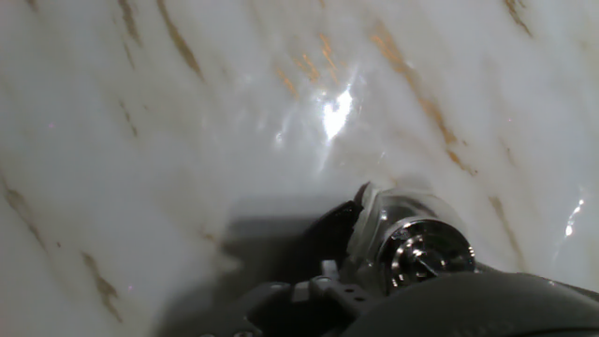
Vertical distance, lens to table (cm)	30.8
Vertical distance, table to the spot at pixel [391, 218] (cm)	6.4
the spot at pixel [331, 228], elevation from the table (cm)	1.7
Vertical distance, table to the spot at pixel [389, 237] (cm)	8.1
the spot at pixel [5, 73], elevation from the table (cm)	0.0
